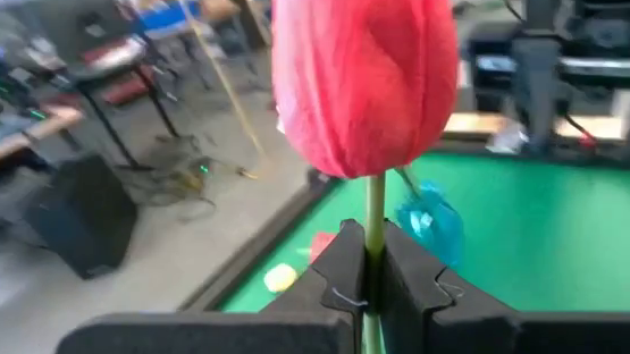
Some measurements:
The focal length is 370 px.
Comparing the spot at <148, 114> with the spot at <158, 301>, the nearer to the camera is the spot at <158, 301>.
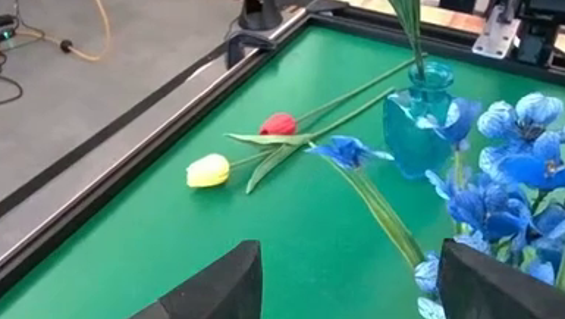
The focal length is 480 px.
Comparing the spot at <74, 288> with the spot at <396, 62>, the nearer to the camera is the spot at <74, 288>.
